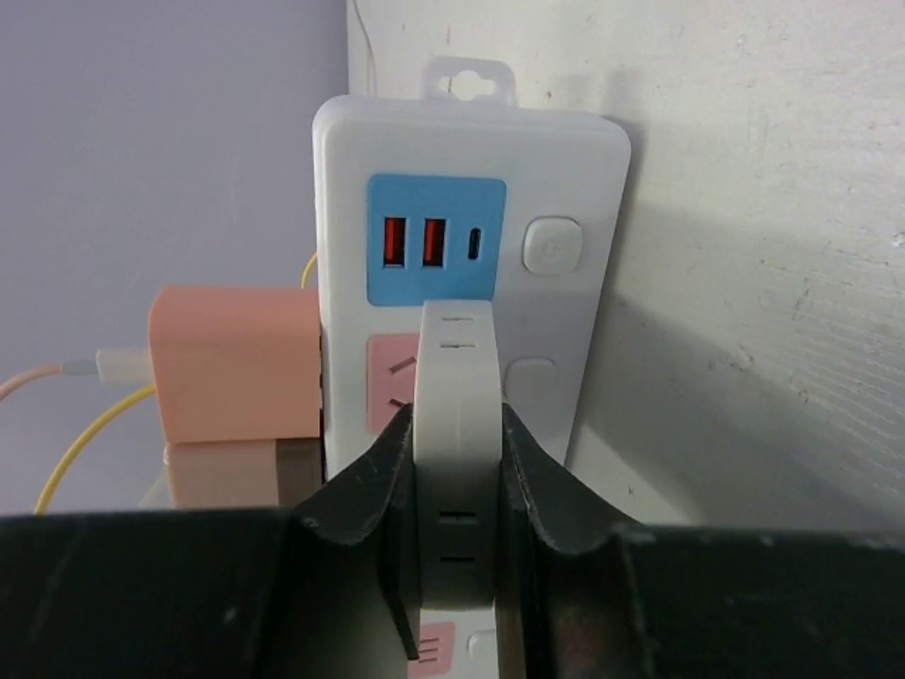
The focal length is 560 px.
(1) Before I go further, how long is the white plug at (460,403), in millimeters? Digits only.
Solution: 73
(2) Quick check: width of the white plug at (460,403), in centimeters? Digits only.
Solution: 1.7
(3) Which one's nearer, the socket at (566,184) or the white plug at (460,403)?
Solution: white plug
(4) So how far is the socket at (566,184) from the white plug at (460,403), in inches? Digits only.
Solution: 2.6
